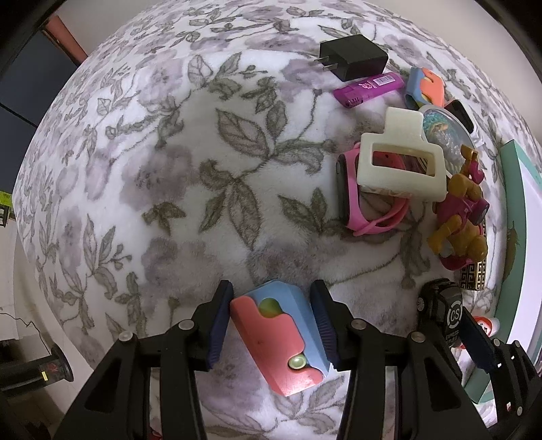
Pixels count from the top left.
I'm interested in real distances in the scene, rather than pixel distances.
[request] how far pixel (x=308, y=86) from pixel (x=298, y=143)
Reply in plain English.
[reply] ~62 mm
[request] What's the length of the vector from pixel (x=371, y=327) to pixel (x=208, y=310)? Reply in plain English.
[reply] Looks like 73 mm.
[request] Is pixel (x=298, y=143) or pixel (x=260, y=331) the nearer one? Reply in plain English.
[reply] It's pixel (x=260, y=331).
